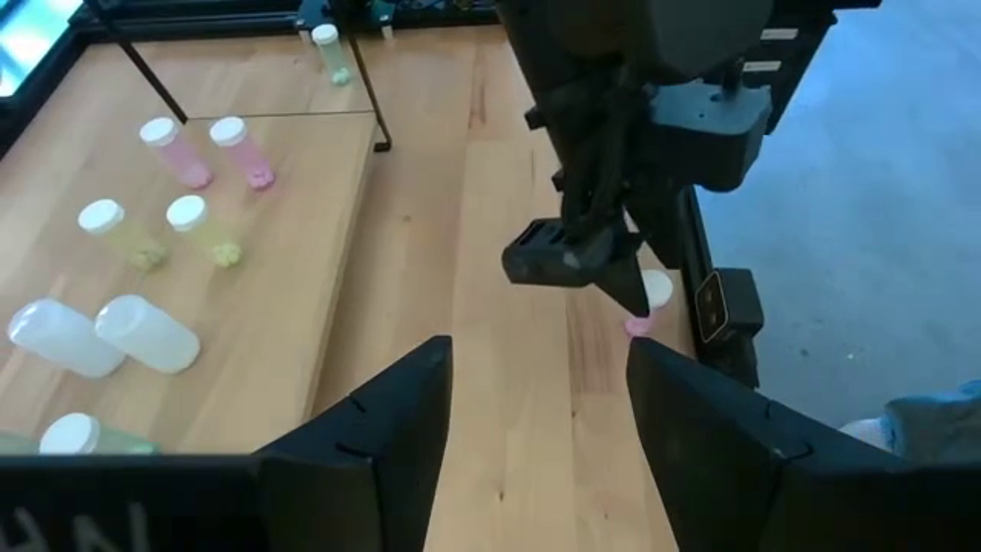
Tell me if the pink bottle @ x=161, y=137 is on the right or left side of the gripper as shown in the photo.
Left.
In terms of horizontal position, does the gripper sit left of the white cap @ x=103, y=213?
No.
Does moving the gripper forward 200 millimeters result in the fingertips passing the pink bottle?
No.
